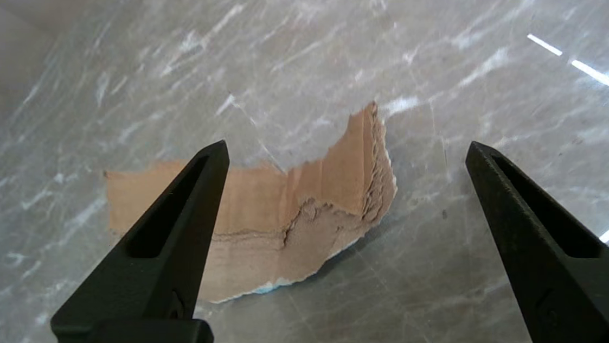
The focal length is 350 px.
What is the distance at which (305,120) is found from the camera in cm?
20.0

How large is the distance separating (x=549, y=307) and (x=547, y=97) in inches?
4.24

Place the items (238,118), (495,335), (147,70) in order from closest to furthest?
(495,335) < (238,118) < (147,70)

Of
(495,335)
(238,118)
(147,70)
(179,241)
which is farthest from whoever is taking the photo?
(147,70)

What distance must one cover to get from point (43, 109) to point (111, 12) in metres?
0.113

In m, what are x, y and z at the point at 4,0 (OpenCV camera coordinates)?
(-0.249, -0.142, 0.299)

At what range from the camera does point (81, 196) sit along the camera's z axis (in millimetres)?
266

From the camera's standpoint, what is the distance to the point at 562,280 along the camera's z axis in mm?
70

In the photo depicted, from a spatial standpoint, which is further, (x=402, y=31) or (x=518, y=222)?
(x=402, y=31)

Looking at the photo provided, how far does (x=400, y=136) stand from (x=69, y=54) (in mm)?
346

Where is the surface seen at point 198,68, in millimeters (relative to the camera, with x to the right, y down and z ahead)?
(-77, -75, 259)

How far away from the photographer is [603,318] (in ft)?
0.192

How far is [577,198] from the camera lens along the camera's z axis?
0.130 metres

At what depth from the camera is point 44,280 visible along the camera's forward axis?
25.1cm

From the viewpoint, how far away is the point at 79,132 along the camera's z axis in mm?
298

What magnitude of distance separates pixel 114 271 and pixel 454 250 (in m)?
0.124

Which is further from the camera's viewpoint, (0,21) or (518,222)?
(0,21)

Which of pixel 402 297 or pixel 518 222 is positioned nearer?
pixel 518 222

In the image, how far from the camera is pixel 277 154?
0.200 meters

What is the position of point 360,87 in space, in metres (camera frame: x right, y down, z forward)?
(0.031, -0.046, 0.191)

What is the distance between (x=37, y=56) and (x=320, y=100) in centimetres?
30.3

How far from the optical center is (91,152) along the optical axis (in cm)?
28.0
